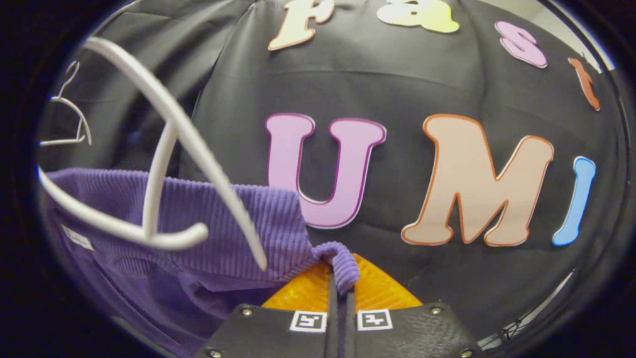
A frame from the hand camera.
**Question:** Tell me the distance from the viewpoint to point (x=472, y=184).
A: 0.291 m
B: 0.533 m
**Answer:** A

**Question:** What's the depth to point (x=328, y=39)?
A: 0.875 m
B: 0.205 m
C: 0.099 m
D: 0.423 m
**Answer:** D

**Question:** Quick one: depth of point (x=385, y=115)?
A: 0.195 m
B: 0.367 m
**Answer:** B

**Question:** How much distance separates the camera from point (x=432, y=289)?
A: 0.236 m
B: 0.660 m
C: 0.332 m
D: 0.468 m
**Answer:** C

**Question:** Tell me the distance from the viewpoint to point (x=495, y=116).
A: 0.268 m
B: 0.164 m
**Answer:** A

